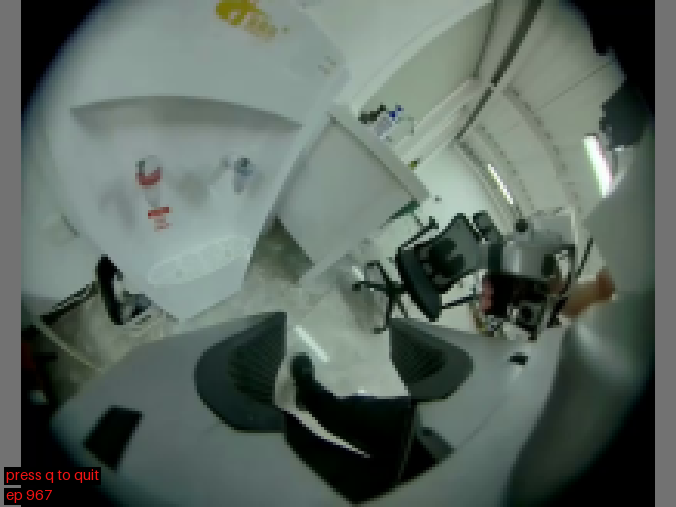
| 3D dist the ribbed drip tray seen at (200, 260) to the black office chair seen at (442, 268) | 152.9 cm |
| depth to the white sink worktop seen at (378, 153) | 42.9 cm |
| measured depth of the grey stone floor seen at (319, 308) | 88.8 cm |
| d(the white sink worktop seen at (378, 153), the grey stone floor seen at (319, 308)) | 85.1 cm |
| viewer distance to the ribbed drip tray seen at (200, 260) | 24.8 cm |
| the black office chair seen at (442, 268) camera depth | 117.4 cm |
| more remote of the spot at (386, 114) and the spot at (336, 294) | the spot at (336, 294) |
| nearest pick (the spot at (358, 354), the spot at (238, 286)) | the spot at (238, 286) |
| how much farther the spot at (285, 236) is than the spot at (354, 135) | 57.4 cm |
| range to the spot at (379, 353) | 96.3 cm |
